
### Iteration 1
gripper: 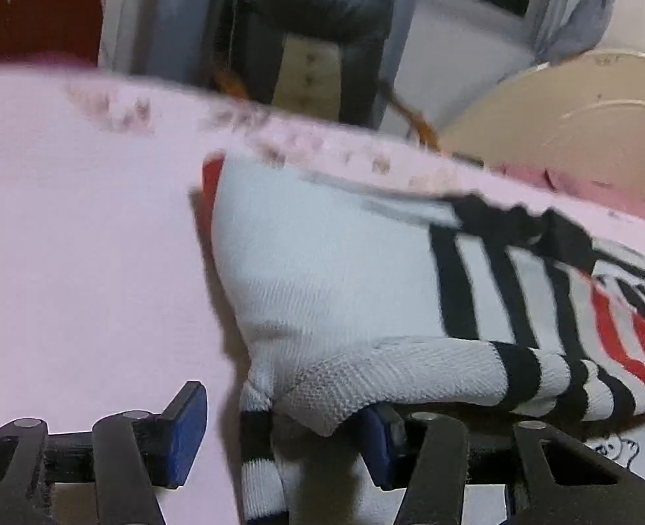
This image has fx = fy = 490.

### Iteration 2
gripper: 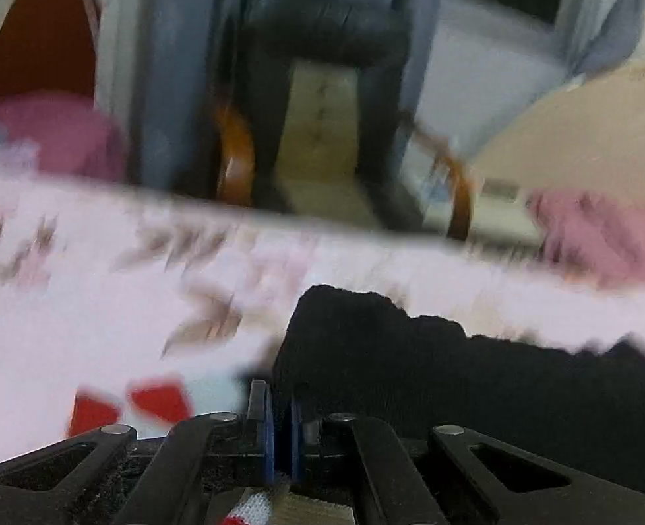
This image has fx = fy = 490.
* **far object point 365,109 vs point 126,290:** point 365,109
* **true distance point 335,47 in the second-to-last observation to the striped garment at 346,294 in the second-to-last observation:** 124.5 cm
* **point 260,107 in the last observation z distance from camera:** 111.5 cm
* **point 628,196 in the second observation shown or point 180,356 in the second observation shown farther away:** point 628,196 in the second observation shown
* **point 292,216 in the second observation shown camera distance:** 105.1 cm
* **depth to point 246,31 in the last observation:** 105.2 cm
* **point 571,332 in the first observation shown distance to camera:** 24.7 cm
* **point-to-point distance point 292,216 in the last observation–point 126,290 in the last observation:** 82.8 cm
